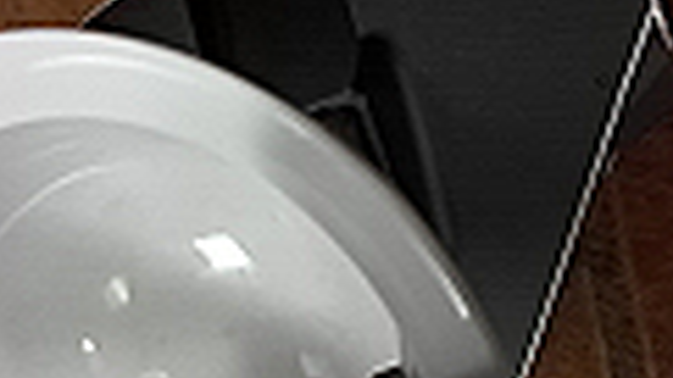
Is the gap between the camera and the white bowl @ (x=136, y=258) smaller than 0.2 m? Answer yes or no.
yes

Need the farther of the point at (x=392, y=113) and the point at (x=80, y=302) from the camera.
point at (x=392, y=113)

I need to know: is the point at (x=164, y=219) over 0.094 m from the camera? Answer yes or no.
yes

